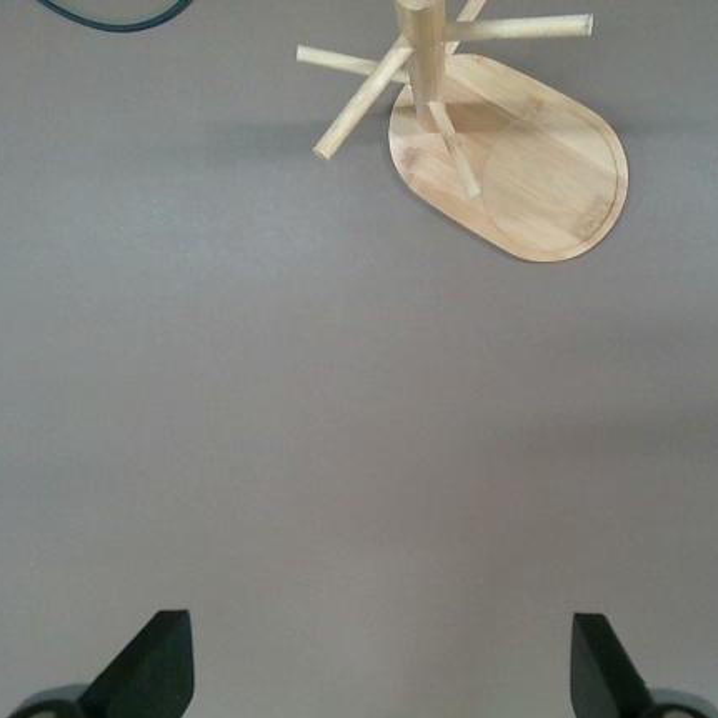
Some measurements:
Measure the gap from the fingertips to the thick wooden post. [centimeters] Number only.
33.4
